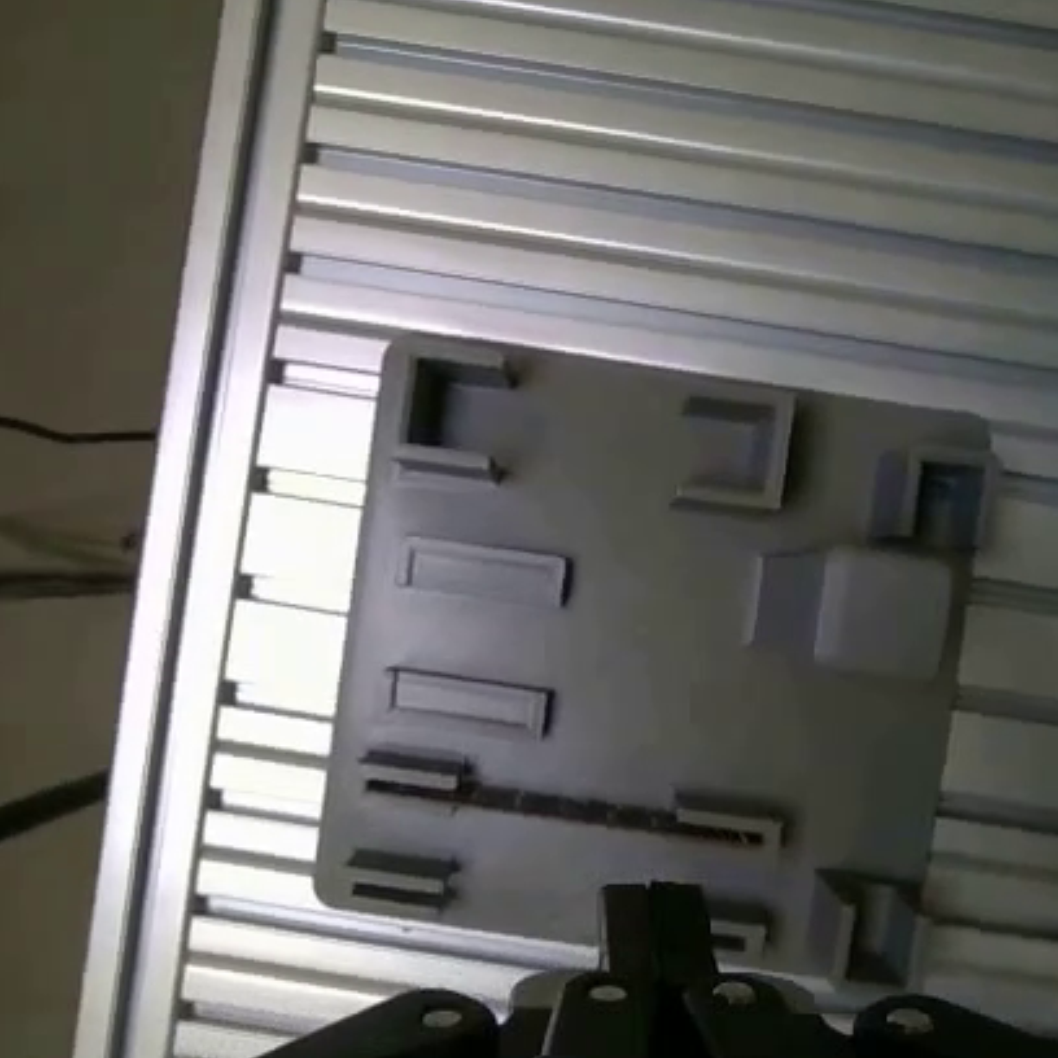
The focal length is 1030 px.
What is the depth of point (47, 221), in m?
1.163
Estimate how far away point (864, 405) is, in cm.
36.2
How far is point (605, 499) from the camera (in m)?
0.363
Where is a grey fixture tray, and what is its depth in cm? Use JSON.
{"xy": [654, 631], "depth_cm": 36.3}
